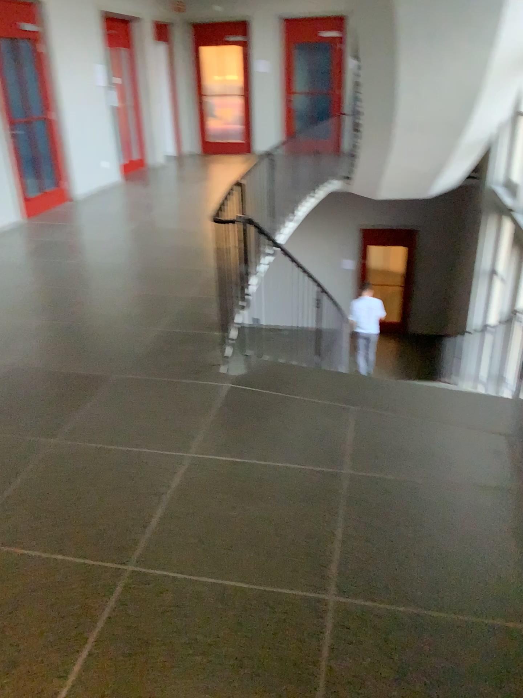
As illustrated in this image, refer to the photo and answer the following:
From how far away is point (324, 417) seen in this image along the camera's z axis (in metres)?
2.96

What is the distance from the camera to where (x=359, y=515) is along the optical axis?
2281 millimetres

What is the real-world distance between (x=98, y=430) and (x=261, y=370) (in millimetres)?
1004

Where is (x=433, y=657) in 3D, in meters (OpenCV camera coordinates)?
(0.51, 0.94, 1.73)

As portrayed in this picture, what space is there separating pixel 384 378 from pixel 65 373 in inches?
73.7

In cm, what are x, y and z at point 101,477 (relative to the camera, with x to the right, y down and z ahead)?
(-70, 59, 254)

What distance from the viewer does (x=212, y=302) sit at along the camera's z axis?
14.4ft

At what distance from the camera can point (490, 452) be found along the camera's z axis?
2643 mm

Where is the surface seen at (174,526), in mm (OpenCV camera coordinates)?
(-334, 718, 2254)

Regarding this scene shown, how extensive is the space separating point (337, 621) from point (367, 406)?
4.47 ft

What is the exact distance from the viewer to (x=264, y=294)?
464cm

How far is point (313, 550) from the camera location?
2.12 m

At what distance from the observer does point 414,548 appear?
212 centimetres

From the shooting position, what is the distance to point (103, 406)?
308 cm

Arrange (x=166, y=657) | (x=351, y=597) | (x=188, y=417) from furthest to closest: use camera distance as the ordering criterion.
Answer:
(x=188, y=417) > (x=351, y=597) > (x=166, y=657)

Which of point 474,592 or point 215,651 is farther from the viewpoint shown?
point 474,592

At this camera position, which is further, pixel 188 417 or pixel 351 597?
pixel 188 417

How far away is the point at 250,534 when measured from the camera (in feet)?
7.23

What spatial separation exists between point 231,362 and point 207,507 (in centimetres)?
130

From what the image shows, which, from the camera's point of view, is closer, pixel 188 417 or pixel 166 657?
pixel 166 657

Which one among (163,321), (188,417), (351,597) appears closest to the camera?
(351,597)

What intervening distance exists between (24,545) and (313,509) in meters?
1.11

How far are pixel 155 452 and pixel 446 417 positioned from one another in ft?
4.77
